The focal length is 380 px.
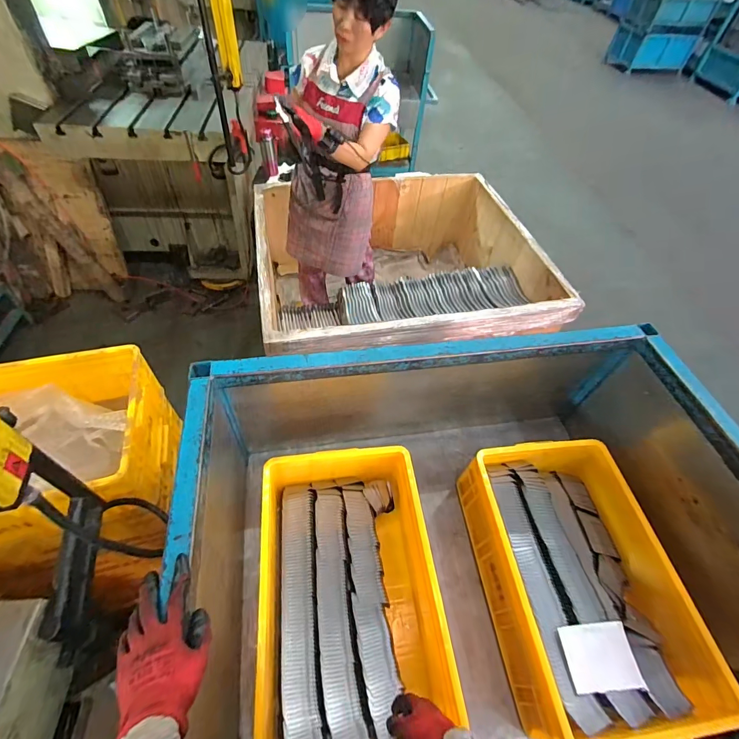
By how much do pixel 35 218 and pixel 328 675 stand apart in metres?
2.645

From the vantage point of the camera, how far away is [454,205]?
2.363 m

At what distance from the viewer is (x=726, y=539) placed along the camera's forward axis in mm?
787

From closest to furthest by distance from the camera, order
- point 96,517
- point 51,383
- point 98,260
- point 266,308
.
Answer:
point 96,517
point 51,383
point 266,308
point 98,260

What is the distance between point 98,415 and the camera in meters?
0.853

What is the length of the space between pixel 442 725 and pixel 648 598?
585mm

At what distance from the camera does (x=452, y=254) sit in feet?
8.629

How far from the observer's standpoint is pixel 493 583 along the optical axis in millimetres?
893

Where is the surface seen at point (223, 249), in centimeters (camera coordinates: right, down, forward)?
(-97.5, -81.4, 246.2)

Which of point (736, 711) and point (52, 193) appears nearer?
point (736, 711)

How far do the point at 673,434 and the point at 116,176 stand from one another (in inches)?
105.39

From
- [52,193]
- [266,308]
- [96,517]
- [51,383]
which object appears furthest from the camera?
[52,193]

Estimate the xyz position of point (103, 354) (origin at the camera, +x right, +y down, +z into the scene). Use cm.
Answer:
(-62.7, -4.1, 88.1)

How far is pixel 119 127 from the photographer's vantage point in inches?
67.21

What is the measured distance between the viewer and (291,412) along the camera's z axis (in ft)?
3.141

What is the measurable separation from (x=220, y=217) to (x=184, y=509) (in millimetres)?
2228

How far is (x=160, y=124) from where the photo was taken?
5.855 feet

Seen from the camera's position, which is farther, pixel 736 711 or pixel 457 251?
pixel 457 251

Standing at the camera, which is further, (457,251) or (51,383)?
(457,251)

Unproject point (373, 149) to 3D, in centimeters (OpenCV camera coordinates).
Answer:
(1.3, -83.6, 138.2)

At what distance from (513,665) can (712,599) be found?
0.426m

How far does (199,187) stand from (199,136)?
540mm

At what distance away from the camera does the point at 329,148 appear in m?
1.306
